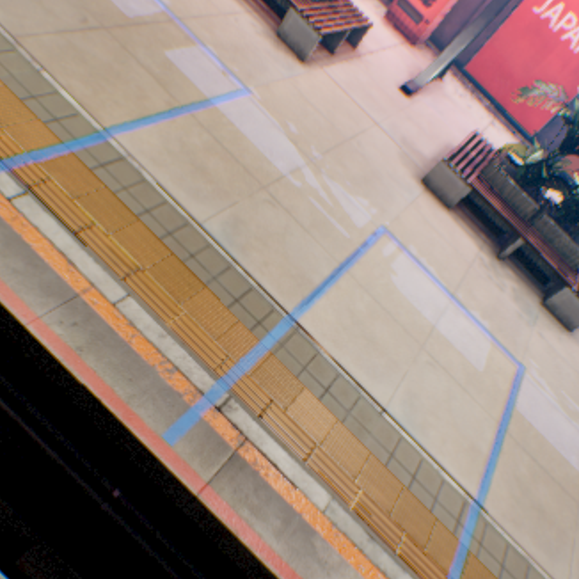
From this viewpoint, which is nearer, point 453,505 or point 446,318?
point 453,505

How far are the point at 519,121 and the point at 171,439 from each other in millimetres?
14722

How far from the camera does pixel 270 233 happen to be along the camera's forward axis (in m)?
7.33

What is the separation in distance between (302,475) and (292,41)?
27.8 ft

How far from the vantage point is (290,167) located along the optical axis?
8604 mm

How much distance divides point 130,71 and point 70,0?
50.8 inches

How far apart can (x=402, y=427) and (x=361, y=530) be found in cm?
155

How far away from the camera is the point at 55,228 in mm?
5434

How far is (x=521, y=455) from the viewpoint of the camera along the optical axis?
7.50 metres

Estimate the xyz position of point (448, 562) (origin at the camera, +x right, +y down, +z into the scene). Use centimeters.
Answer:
(164, 283, 561)

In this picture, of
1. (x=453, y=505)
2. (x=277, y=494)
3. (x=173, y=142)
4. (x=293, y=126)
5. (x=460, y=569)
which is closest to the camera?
(x=277, y=494)

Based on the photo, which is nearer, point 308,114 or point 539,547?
point 539,547

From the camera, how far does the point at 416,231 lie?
9.70 metres

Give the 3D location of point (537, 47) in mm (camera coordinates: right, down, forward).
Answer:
(6139, -5897, 15518)

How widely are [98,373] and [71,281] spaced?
0.97 meters

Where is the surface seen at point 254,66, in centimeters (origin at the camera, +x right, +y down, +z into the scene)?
(-60, -358, 994)

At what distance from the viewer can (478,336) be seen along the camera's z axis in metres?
8.78

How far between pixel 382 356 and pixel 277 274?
65.2 inches

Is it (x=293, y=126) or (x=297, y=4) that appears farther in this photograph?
(x=297, y=4)

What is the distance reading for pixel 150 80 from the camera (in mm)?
7880

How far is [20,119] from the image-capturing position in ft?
19.9

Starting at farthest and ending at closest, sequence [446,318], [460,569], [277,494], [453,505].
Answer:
[446,318], [453,505], [460,569], [277,494]

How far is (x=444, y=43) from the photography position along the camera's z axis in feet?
54.3
